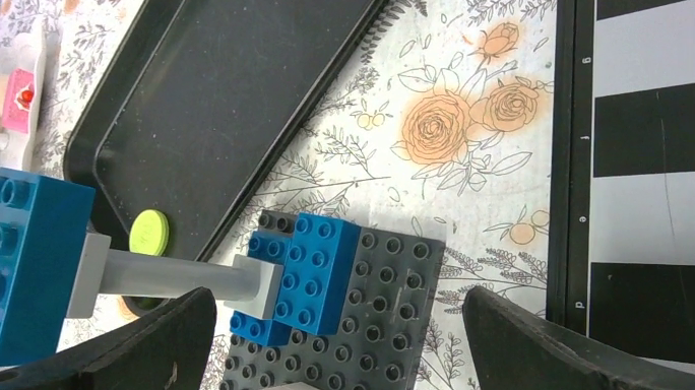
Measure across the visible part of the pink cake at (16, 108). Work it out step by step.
Physical size ≈ 7.3 cm
Endpoints: (14, 130), (22, 70)
Size in pixels = √((22 − 14)² + (130 − 70)²) = 61 px
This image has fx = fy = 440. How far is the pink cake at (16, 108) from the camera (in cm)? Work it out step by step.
Distance = focal length × physical size ÷ size in pixels = 440 × 7.3 ÷ 61 = 52.7 cm
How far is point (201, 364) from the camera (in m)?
0.14
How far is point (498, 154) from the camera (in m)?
0.23
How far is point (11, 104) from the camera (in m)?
0.51
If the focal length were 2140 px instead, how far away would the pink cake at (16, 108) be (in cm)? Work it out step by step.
Distance = focal length × physical size ÷ size in pixels = 2140 × 7.3 ÷ 61 = 256.1 cm
